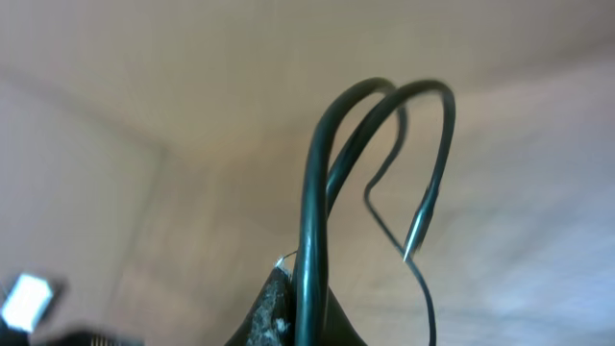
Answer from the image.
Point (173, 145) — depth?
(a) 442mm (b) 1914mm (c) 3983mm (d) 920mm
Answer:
(d) 920mm
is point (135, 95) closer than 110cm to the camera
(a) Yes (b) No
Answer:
(a) Yes
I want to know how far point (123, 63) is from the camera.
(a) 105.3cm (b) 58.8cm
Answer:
(b) 58.8cm
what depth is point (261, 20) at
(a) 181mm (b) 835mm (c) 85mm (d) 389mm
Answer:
(d) 389mm
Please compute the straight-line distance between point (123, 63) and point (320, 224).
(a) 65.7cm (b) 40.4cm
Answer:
(a) 65.7cm
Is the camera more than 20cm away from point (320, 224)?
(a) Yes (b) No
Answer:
(b) No
